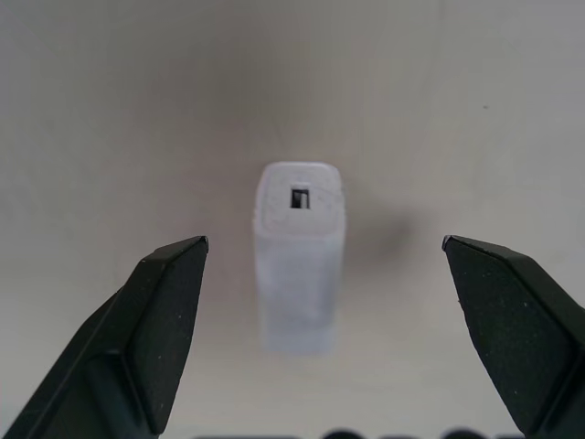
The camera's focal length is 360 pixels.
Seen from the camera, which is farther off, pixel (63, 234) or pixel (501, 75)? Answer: Pixel (63, 234)
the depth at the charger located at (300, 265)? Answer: 9.7 cm
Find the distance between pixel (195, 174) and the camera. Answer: 11.1 cm
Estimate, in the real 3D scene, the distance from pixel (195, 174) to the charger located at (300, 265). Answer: 4.4 cm
